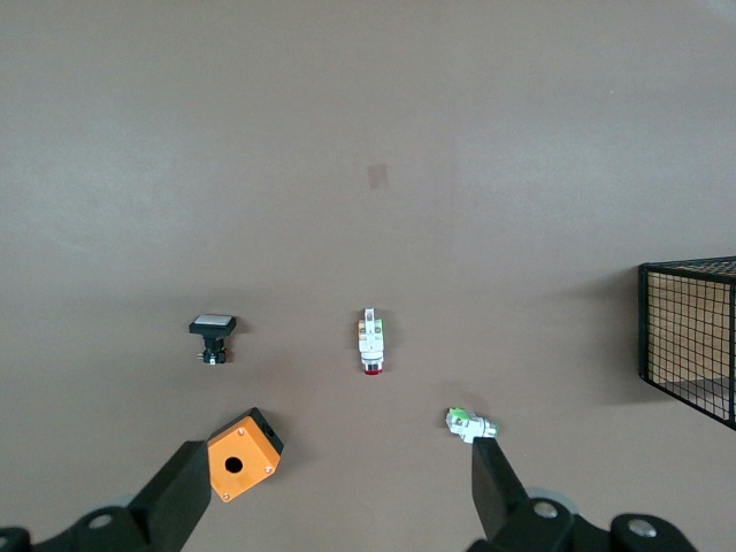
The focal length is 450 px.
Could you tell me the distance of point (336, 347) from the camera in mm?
589

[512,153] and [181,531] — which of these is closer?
[181,531]

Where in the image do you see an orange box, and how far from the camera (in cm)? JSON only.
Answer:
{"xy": [242, 455], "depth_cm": 54.1}

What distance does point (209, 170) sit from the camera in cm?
56.1

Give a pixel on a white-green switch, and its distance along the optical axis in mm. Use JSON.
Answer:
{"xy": [472, 427], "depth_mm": 567}

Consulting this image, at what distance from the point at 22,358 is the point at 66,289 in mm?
113

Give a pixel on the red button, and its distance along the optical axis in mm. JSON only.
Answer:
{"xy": [370, 342], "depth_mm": 552}

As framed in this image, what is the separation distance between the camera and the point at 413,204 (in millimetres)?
568

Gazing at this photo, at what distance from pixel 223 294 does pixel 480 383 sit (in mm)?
359

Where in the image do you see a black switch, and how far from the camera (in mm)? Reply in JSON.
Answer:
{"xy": [213, 337], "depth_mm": 556}

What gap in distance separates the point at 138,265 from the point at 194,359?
0.143 metres

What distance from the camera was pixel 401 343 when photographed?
1.934 feet

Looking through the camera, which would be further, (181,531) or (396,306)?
(396,306)

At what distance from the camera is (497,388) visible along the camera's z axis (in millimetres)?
598

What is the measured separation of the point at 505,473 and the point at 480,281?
47.1cm

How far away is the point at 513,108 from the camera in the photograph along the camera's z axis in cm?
55.4

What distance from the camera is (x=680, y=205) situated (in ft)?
1.873

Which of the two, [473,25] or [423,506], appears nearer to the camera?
[473,25]

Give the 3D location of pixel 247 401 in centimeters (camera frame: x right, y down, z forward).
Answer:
(-16.6, 16.3, 59.8)

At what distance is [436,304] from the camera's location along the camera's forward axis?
58.3cm

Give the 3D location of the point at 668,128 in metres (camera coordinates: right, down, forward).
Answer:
(0.376, -0.193, 0.559)
